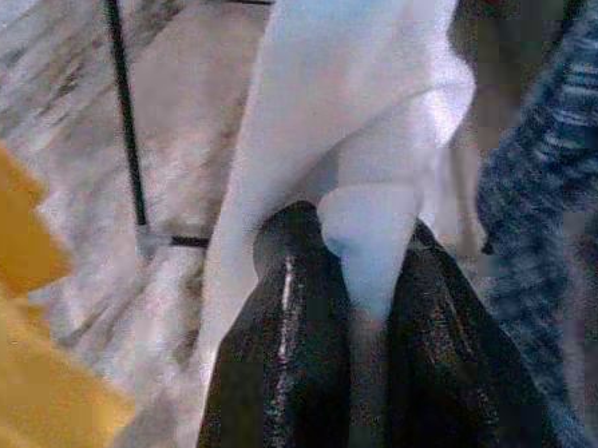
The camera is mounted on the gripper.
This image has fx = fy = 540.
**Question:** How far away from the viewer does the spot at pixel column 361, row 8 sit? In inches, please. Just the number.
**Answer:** 2.8

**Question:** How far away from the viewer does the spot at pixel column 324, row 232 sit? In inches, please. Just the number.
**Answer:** 2.9

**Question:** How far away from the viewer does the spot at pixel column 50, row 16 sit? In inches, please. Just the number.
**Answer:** 41.4

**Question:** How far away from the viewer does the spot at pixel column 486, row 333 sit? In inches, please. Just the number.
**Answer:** 2.4

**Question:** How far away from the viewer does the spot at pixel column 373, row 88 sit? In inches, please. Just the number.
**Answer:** 3.1

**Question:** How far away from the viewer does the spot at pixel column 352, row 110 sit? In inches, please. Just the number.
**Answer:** 3.1

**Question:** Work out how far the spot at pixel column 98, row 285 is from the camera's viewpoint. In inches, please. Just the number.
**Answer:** 31.3

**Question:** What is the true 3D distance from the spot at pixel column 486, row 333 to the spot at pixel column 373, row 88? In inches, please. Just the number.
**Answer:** 1.5

